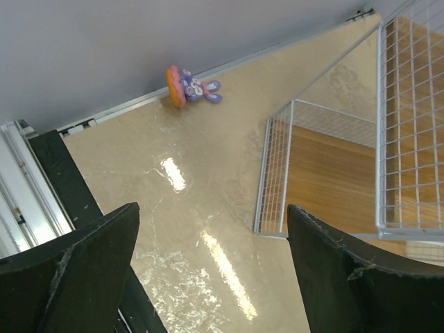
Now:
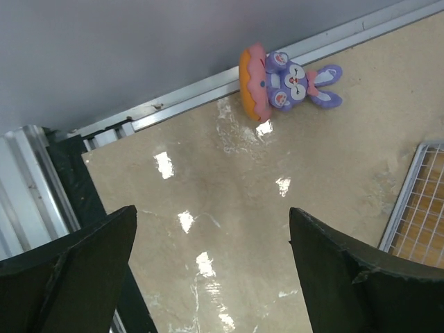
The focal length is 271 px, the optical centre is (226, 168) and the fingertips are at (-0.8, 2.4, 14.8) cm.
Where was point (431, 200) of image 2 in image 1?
[278, 145]
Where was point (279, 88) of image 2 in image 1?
[188, 85]
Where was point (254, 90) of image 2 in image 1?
[176, 85]
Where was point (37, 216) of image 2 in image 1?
[27, 186]
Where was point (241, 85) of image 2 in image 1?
[168, 83]
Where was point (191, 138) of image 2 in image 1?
[139, 123]
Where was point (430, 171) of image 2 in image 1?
[274, 130]
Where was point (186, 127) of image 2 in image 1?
[135, 117]
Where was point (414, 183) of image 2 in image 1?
[269, 138]
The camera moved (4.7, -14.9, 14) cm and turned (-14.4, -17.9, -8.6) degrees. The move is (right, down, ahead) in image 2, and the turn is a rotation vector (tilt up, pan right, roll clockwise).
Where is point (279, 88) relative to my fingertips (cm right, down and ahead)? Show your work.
Match in image 1: (188, 85)
Lens distortion: small
With the camera's turn undone = (188, 85) rotated by (14.4, 17.9, 8.6) degrees = (295, 2)
Shift in y = 2 − 88 = -86 px
Pixels from centre = 2 − 168 = -166 px
Depth = (focal length × move down − pixels from centre × move ahead) ÷ shift = (271 × (-14.9) − (-166) × 14) ÷ (-86) = (-4037.9 − (-2324)) ÷ (-86) = -1713.9 ÷ (-86) = 19.9 cm
Right of the camera = (x − centre x) × depth ÷ focal length = (279 − 226) × 19.9 ÷ 271 = 3.9 cm
Down from the camera = (y − centre y) × depth ÷ focal length = (88 − 168) × 19.9 ÷ 271 = -5.9 cm
From the fingertips = (right, down, depth) − fingertips = (3.9, -5.9, 19.9) − (-0.8, 2.4, 14.8) = (4.7, -8.3, 5.1) cm
Would closing now pinch that exact spot? no
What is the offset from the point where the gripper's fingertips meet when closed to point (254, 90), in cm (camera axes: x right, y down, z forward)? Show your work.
Match in image 1: (176, 85)
Lens distortion: small
With the camera's turn undone = (176, 85) rotated by (14.4, 17.9, 8.6) degrees = (281, 1)
Shift in y = 1 − 90 = -89 px
Pixels from centre = 1 − 168 = -167 px
Depth = (focal length × move down − pixels from centre × move ahead) ÷ shift = (271 × (-14.9) − (-167) × 14) ÷ (-89) = (-4037.9 − (-2338)) ÷ (-89) = -1699.9 ÷ (-89) = 19.1 cm
Right of the camera = (x − centre x) × depth ÷ focal length = (254 − 226) × 19.1 ÷ 271 = 2.0 cm
Down from the camera = (y − centre y) × depth ÷ focal length = (90 − 168) × 19.1 ÷ 271 = -5.5 cm
From the fingertips = (right, down, depth) − fingertips = (2.0, -5.5, 19.1) − (-0.8, 2.4, 14.8) = (2.8, -7.9, 4.3) cm
Would closing now pinch that exact spot? no
